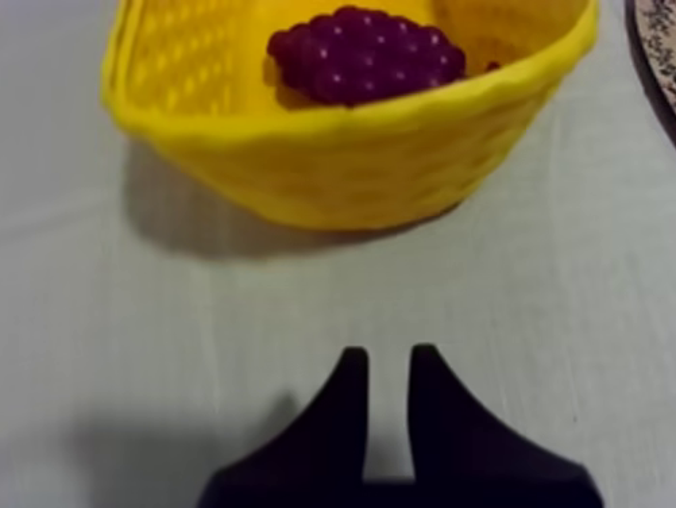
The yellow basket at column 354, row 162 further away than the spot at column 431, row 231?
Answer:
no
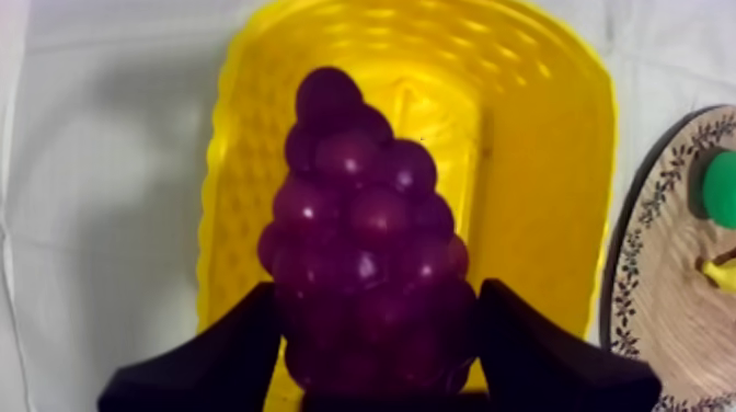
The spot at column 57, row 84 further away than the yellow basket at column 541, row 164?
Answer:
yes
